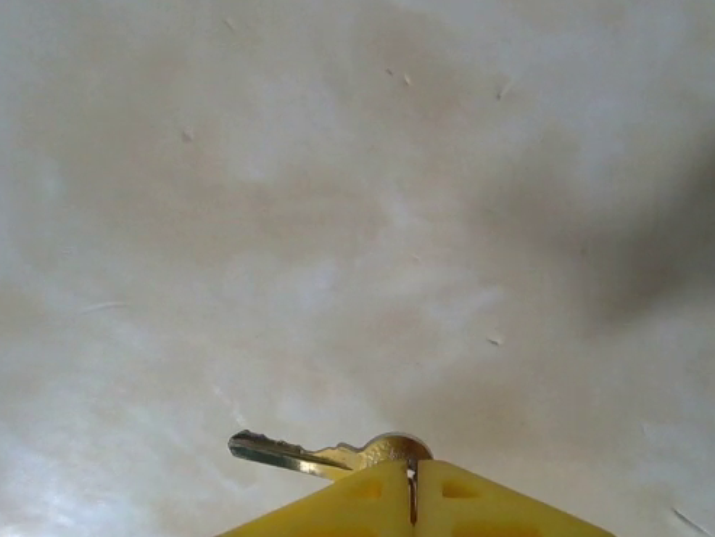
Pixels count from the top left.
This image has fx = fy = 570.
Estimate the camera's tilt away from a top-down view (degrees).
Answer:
17°.
